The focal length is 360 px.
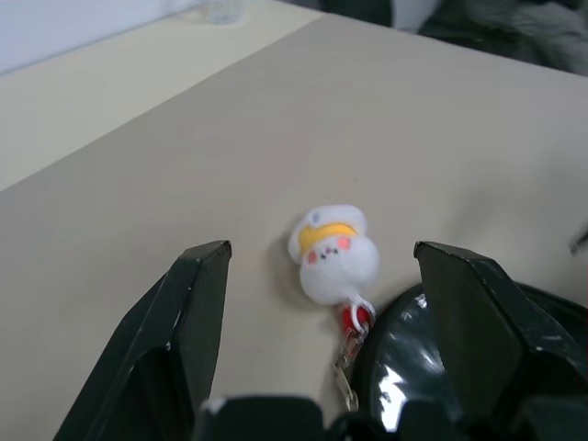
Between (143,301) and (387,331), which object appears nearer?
(143,301)

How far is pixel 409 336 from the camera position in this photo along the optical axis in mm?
212

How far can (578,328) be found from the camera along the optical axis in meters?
0.207

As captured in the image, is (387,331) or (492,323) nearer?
(492,323)

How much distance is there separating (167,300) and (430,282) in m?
0.067

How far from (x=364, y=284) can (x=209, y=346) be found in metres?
0.163

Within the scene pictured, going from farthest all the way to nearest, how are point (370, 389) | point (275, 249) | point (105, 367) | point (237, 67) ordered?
point (237, 67) → point (275, 249) → point (370, 389) → point (105, 367)

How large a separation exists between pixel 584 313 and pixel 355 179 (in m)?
0.184

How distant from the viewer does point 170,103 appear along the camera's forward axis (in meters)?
0.405

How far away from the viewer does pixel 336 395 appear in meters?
0.202

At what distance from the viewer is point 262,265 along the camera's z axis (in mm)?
256

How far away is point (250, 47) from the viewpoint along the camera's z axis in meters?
0.519

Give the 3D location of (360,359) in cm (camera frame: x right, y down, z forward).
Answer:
(3.7, 7.7, 20.1)

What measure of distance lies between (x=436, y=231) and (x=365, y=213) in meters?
0.056

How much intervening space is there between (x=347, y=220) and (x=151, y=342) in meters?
0.194

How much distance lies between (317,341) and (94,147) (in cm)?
28.5

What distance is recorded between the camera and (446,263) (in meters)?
0.087

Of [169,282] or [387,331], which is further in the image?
[387,331]

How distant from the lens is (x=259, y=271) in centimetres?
25.3

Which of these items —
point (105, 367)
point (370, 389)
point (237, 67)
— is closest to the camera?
point (105, 367)

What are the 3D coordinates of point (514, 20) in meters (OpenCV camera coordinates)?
(0.517, -0.476, 0.836)

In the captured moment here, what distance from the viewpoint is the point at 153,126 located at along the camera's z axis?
0.373 meters

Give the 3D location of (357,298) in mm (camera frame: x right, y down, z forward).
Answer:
(39, 47, 223)
